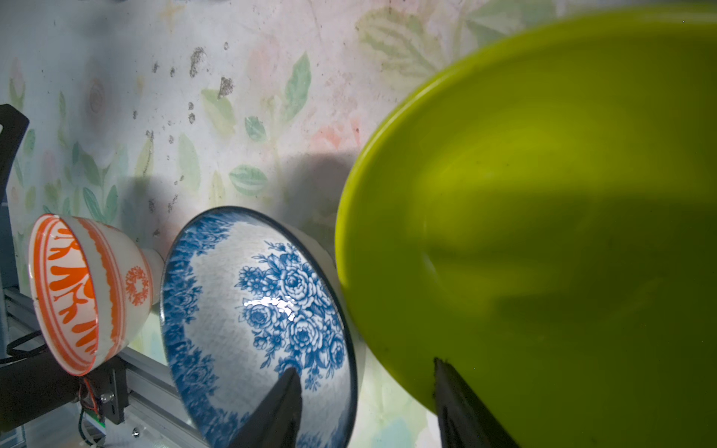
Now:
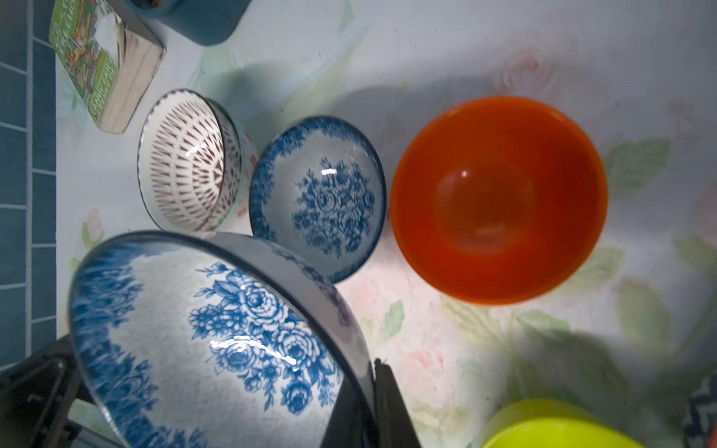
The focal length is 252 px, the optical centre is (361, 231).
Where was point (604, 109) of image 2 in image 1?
out of view
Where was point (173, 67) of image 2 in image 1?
out of view
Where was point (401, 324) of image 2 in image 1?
[307, 91]
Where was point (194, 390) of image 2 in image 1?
out of view
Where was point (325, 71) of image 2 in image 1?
out of view
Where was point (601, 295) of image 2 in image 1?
out of view
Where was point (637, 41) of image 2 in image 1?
out of view
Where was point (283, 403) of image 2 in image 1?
out of view
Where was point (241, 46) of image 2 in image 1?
out of view
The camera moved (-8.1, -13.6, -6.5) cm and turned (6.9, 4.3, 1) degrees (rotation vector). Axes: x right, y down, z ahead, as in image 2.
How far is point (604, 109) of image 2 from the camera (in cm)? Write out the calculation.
In image 1: out of view, so can't triangulate
Depth by eye ~ 17.4 cm
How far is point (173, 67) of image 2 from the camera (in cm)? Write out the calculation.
In image 1: out of view, so can't triangulate
Depth by eye ~ 32.5 cm
